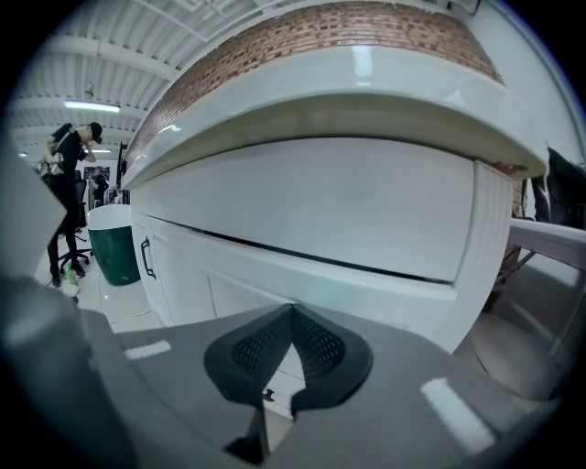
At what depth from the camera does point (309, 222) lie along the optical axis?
0.302ft

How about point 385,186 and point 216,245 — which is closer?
point 385,186

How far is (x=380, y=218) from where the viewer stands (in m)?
0.075

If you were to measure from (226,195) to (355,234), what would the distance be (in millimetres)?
112

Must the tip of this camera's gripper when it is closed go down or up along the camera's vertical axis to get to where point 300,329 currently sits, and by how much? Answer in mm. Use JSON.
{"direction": "down", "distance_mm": 20}

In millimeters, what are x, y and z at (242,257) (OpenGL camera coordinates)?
(-50, -22, -126)

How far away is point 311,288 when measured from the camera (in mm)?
106

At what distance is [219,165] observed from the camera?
0.115 meters

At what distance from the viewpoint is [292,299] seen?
11.2cm

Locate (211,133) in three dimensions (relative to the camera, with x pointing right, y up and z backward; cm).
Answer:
(-6.5, 7.9, -8.4)

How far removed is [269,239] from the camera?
118mm

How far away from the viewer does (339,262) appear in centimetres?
9.9

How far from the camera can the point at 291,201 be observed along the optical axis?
0.309ft

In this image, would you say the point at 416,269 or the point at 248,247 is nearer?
the point at 416,269

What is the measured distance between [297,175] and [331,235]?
46 millimetres

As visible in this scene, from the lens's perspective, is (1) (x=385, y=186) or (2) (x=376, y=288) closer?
(1) (x=385, y=186)

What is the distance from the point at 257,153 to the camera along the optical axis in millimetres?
97

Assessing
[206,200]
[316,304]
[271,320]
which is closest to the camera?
[271,320]

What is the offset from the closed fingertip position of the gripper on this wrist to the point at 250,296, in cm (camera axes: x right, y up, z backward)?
(-3.8, -0.9, -2.2)

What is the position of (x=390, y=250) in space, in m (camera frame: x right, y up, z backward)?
(0.058, -0.010, -0.075)

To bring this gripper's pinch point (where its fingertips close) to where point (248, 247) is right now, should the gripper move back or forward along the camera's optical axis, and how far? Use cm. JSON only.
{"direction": "forward", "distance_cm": 1.9}

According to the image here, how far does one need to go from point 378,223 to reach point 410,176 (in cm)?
3.4

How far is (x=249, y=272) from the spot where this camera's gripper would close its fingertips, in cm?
4.4

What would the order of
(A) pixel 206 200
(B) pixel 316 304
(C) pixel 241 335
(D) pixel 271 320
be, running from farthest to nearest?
(A) pixel 206 200
(B) pixel 316 304
(D) pixel 271 320
(C) pixel 241 335

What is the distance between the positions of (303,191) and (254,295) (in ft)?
0.347

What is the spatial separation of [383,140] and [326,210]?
56mm

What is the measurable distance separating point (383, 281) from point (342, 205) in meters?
0.066
